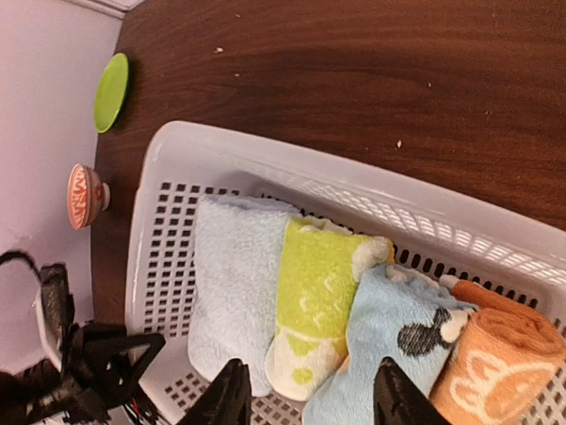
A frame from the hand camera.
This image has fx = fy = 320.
Sorting detections by x descending, would the peach-orange towel at (509, 352) come before or after an object sitting exactly at the image centre?
(1) before (2) after
=> (1) before
Turned upside down by a half turn, would the image show the white perforated plastic basket at (431, 216) in its right half?
(1) yes (2) no
=> (2) no
